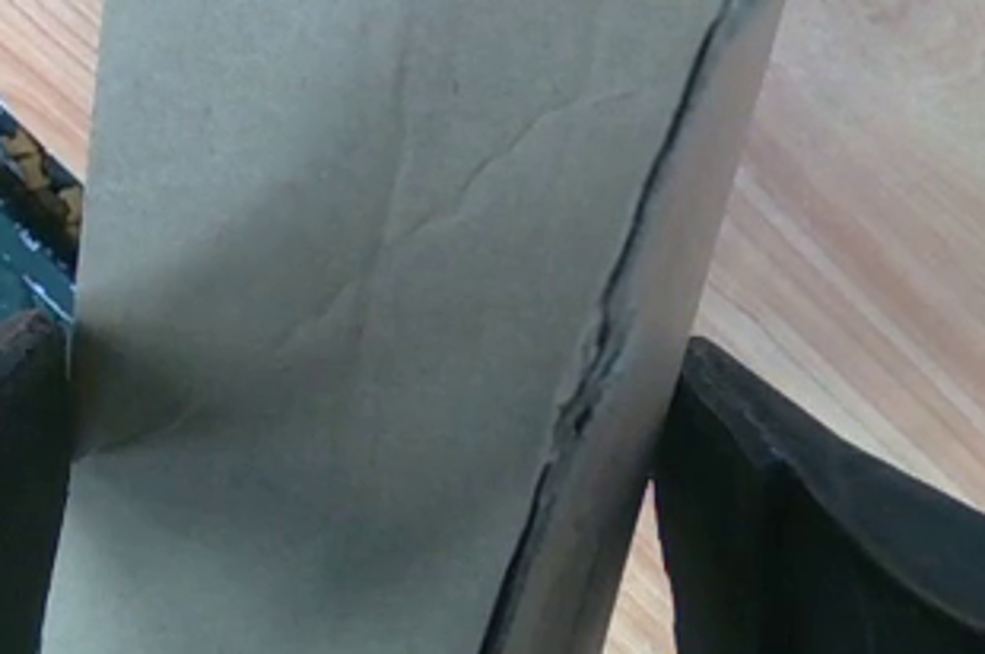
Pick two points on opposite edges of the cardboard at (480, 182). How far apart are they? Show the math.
Real size ≈ 5.8 cm
Endpoints: (96, 144), (719, 207)
Apparent size = √((719 - 96)² + (207 - 144)²) = 626 px
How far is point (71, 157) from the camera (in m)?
0.33
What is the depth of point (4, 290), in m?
0.35
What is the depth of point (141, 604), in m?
0.15
